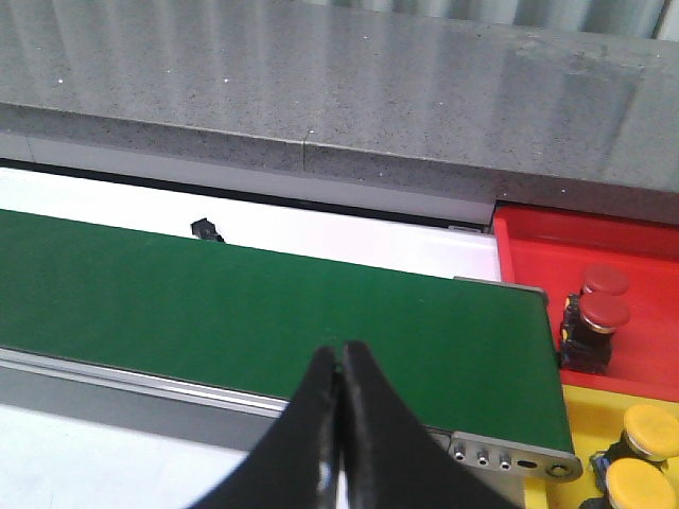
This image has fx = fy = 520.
From this vantage point, how far off is the spot at (661, 434)? Report lengths in centimeters. Format: JSON
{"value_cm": 33.3}
What's the 3D distance the spot at (221, 357) to the spot at (174, 492)? Report lengths in centimeters. Format: JSON
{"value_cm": 9.7}
Need to know how much deeper the spot at (402, 223) is than the spot at (221, 357). Report lengths in centimeters. Format: JSON
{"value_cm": 26.7}
What's the z-distance of the spot at (149, 445) from the camera? Report lengths in centimeters. Format: JSON
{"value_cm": 39.1}
Checking: how far is the spot at (149, 445) from the spot at (661, 434)? Report lengths in centimeters. Format: JSON
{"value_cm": 35.1}
